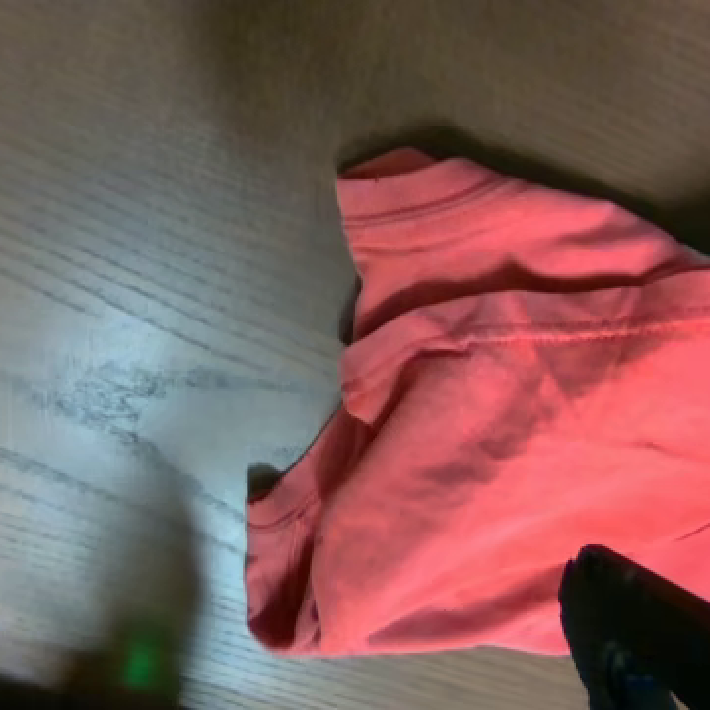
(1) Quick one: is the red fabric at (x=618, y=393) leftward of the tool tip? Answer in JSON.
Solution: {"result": false}
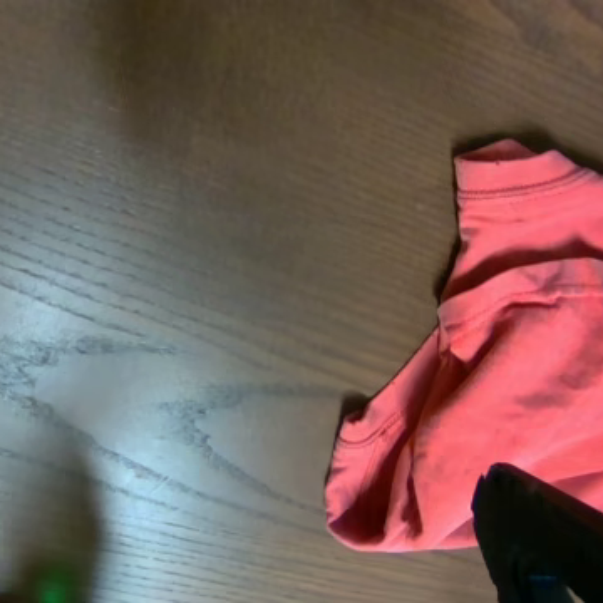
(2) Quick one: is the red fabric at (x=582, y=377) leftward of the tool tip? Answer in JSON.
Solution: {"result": false}
